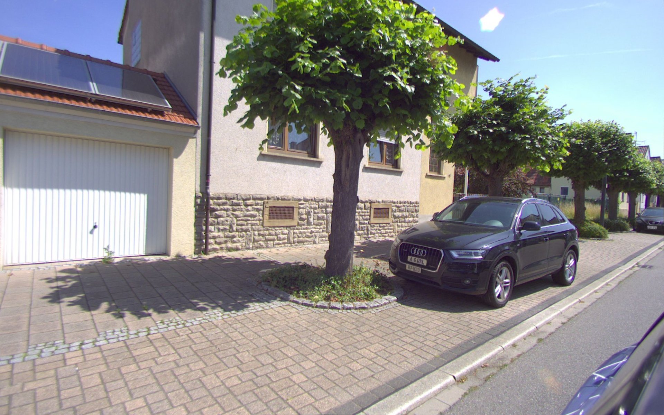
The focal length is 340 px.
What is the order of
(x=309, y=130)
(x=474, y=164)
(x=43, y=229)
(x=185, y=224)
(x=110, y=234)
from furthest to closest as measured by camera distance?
(x=474, y=164)
(x=185, y=224)
(x=110, y=234)
(x=43, y=229)
(x=309, y=130)

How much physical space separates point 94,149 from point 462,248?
649 cm

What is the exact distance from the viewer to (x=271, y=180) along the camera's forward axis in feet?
27.6

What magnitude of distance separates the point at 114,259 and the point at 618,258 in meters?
12.6

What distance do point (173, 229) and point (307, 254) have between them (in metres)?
2.87

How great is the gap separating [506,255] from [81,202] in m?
7.25

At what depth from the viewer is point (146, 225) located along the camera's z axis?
6.88 meters

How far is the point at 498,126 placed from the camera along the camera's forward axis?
8436 mm

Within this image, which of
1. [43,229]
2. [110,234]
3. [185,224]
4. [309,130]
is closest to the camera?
[309,130]

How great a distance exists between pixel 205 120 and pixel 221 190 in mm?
1469

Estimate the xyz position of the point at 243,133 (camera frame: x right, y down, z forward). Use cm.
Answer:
(-193, -155, 786)

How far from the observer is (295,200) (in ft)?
28.9

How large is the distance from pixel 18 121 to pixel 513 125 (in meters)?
9.90

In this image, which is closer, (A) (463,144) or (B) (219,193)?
(B) (219,193)

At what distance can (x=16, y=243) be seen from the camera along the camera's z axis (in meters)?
5.63

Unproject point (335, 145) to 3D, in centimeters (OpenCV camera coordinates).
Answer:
(13, -90, 550)

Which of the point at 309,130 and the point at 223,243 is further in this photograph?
the point at 223,243

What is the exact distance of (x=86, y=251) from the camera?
6261 millimetres

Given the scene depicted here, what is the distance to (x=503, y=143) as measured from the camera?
8.36 metres

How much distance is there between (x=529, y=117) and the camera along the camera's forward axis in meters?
8.70

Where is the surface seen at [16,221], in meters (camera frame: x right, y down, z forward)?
(-5.10, 0.28, 5.62)

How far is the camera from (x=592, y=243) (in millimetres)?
12266

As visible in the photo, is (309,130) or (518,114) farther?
(518,114)
